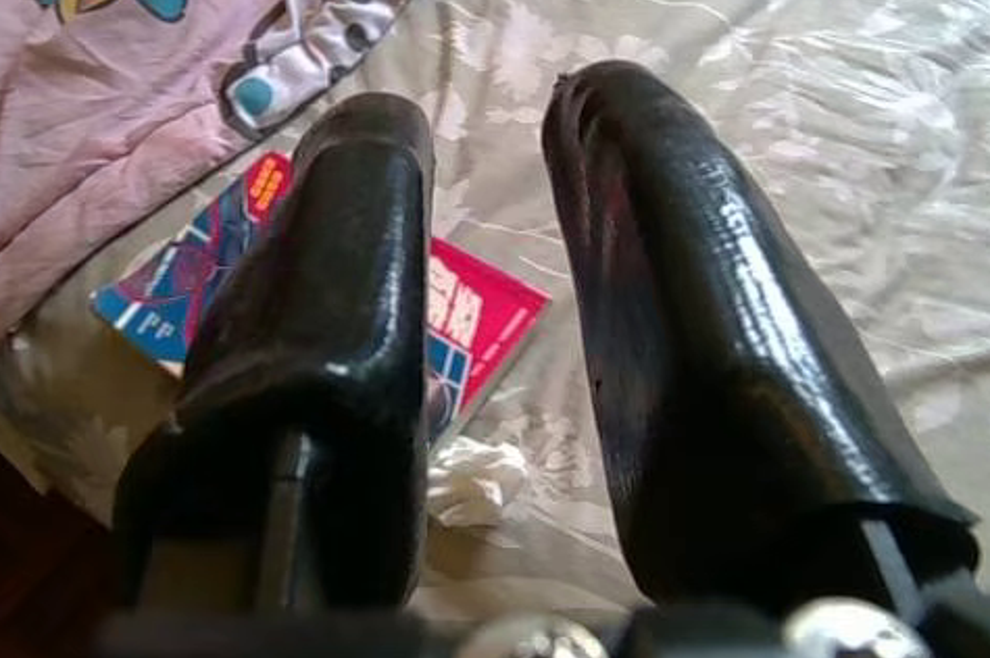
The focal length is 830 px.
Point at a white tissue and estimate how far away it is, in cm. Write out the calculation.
Position in the image: (478, 477)
Opposite edges: (477, 442), (477, 525)
Size in pixels = 525 − 442 = 83 px
Real size ≈ 3.9 cm
Distance from the camera = focal length × real size ÷ size in pixels = 830 × 3.9 ÷ 83 = 39.0 cm
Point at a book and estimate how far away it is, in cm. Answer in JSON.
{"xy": [482, 311], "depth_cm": 44.9}
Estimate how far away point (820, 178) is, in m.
0.516
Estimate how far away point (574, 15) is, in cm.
62.2
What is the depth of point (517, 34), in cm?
61.0
